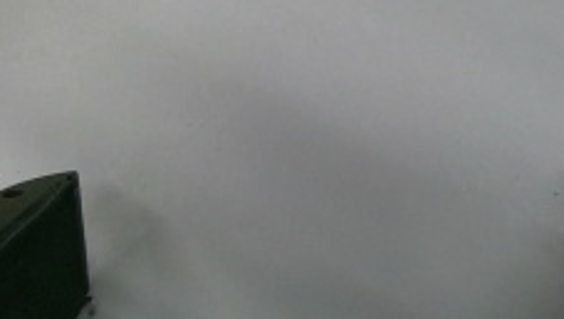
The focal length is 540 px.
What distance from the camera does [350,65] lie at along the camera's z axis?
0.154 metres

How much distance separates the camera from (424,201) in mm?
133

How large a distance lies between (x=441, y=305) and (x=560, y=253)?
1.24 inches

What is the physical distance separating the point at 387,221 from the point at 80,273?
71 millimetres

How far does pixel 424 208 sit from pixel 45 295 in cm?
8.7

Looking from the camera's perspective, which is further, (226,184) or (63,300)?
(226,184)

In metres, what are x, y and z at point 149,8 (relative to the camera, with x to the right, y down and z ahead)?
(-0.041, -0.047, 0.169)

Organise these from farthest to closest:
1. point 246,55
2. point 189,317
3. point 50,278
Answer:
point 246,55, point 189,317, point 50,278

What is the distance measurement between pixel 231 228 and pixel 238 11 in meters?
0.071

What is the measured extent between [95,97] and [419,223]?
0.315 ft

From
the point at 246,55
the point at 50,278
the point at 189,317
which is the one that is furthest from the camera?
the point at 246,55

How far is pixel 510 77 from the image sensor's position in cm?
14.9

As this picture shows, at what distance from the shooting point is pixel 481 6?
0.161 metres

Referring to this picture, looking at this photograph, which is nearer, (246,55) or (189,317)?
(189,317)

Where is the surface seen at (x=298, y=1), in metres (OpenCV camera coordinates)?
(0.005, -0.049, 0.166)

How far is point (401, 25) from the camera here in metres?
0.160

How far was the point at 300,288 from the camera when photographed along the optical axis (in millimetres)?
125

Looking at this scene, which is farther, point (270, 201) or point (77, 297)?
point (270, 201)

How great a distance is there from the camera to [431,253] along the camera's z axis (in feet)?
0.417

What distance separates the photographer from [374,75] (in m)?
0.152

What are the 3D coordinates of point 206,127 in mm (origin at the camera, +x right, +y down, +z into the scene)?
(-20, -9, 147)

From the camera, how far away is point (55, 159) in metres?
0.146
